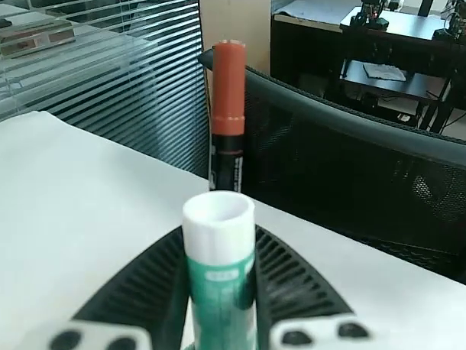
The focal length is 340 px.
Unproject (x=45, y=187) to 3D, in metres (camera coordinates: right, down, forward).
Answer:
(-0.280, 0.019, 0.524)

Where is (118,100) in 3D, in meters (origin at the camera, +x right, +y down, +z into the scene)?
(-0.310, -0.203, 0.945)

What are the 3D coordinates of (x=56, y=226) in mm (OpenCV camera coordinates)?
(-236, 68, 467)

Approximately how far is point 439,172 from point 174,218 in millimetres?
345

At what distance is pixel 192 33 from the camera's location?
1.11m

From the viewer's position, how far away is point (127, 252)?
0.44m

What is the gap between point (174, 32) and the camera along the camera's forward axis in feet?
3.40

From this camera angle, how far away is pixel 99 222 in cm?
47.5

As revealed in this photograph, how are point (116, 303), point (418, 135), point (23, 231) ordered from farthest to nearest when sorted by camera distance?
1. point (23, 231)
2. point (418, 135)
3. point (116, 303)

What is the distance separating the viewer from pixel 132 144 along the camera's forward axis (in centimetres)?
104.3

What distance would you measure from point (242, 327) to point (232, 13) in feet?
3.67

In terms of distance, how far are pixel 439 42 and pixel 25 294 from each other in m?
1.01

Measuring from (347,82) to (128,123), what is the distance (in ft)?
2.21

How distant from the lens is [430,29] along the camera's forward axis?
0.97 metres

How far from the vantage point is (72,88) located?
2.672 feet

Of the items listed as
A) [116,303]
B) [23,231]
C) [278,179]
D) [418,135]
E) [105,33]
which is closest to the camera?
[116,303]

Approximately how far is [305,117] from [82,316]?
34.8cm

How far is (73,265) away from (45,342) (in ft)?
1.27

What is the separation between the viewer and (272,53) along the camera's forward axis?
4.769 feet

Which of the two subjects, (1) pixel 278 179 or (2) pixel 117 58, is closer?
(1) pixel 278 179

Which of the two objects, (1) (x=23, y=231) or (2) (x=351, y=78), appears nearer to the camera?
(1) (x=23, y=231)

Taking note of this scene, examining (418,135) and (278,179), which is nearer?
(418,135)

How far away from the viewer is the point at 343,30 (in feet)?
3.23
